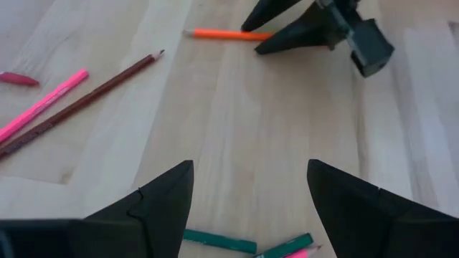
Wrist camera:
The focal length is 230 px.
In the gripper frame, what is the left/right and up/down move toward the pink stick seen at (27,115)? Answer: Just 176 millimetres to the left and 3 millimetres up.
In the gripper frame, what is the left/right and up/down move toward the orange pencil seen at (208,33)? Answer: Just 35 millimetres to the left and 69 millimetres up.
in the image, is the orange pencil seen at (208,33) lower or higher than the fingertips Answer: In the image, the orange pencil seen at (208,33) appears higher than the fingertips.
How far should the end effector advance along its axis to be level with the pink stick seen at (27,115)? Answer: 83 millimetres in the pointing direction.
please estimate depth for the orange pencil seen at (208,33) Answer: 247 millimetres from the camera.
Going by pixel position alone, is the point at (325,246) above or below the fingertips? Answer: The point at (325,246) appears below the fingertips in the photo.
